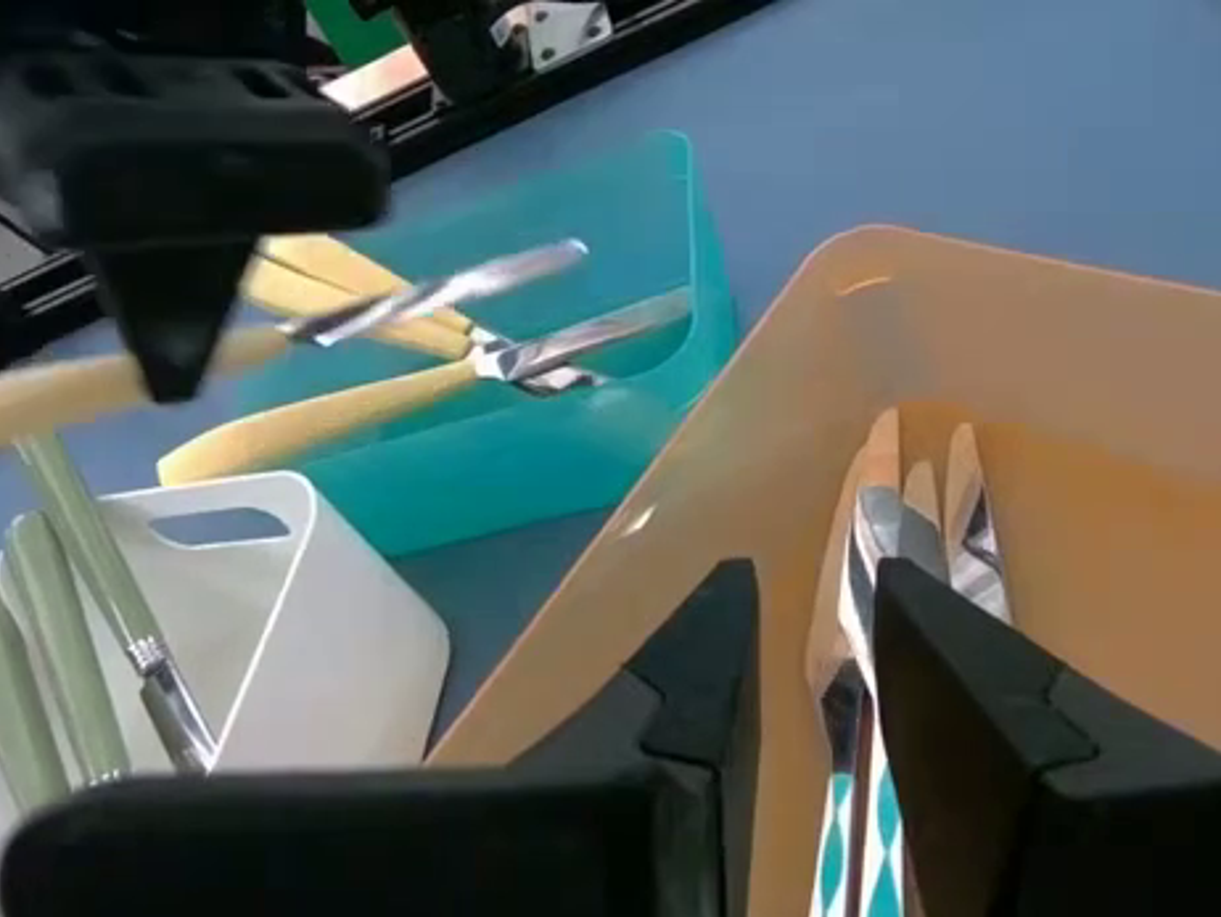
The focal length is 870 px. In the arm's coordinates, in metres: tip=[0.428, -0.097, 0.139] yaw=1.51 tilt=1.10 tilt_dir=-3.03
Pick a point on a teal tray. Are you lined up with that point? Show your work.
Teal tray: pixel (498, 461)
Going straight down, the gripper lands at: (952, 891)
Gap right in the image ≈ -0.122 m
Gap up in the image ≈ 0.135 m
Image right, in the arm's axes = (cos(yaw), sin(yaw)) = (cos(1.51), sin(1.51)) = (0.061, 0.998)
Image up, in the arm's axes = (-sin(yaw), cos(yaw)) = (-0.998, 0.061)
Move = gap right * image right + gap up * image up = -0.122 * (0.061, 0.998) + 0.135 * (-0.998, 0.061) = (-0.142, -0.114) m
Target = tip + move = (0.428, -0.097) + (-0.142, -0.114) = (0.286, -0.211) m
Distance to move = sqrt((-0.142)^2 + (-0.114)^2) = 0.182 m
Lined up (within 0.02 m)? 0.182 >= 0.02, so no
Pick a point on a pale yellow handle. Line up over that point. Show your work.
Pale yellow handle: pixel (257, 440)
Going straight down, the gripper lands at: (952, 891)
Gap right in the image ≈ -0.189 m
Gap up in the image ≈ 0.132 m
Image right, in the arm's axes = (cos(yaw), sin(yaw)) = (cos(1.51), sin(1.51)) = (0.061, 0.998)
Image up, in the arm's axes = (-sin(yaw), cos(yaw)) = (-0.998, 0.061)
Move = gap right * image right + gap up * image up = -0.189 * (0.061, 0.998) + 0.132 * (-0.998, 0.061) = (-0.143, -0.181) m
Target = tip + move = (0.428, -0.097) + (-0.143, -0.181) = (0.285, -0.278) m
Distance to move = sqrt((-0.143)^2 + (-0.181)^2) = 0.231 m
Lined up already (within 0.02 m)? 0.231 >= 0.02, so no
